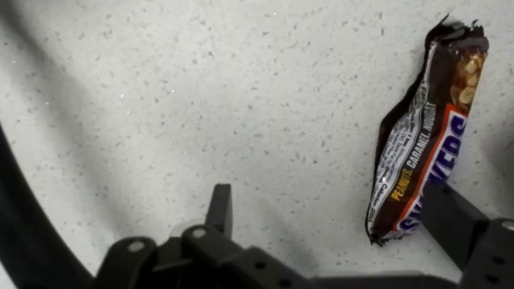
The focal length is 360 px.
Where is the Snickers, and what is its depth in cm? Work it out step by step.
Pixel: (418, 140)
Edges: (390, 240), (453, 22)
Span in pixels = √((453 - 390)² + (240 - 22)²) = 227 px
True span ≈ 11.9 cm
Distance = focal length × true span / span in pixels = 360 × 11.9 / 227 = 18.9 cm
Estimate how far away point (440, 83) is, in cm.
16.3
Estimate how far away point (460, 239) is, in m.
0.13
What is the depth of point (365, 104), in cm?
20.2
